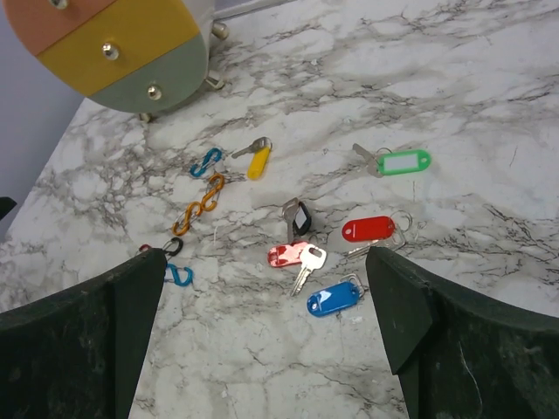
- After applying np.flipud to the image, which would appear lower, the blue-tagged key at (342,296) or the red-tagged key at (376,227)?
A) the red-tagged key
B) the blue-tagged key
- A
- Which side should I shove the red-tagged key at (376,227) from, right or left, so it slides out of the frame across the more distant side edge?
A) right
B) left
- A
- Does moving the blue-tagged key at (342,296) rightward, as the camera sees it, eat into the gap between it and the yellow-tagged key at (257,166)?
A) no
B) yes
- A
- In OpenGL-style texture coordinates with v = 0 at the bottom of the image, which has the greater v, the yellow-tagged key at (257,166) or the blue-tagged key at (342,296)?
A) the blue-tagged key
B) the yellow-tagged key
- B
